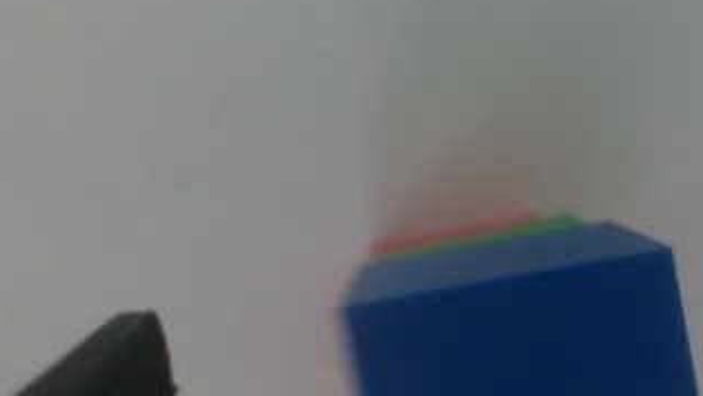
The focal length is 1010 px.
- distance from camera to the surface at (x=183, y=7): 28.1 cm
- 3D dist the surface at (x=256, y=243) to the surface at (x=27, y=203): 6.3 cm
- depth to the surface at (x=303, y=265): 28.5 cm
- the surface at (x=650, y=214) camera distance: 28.1 cm
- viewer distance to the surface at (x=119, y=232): 28.6 cm
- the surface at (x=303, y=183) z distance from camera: 28.3 cm
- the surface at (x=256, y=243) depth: 28.5 cm
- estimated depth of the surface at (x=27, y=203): 28.7 cm
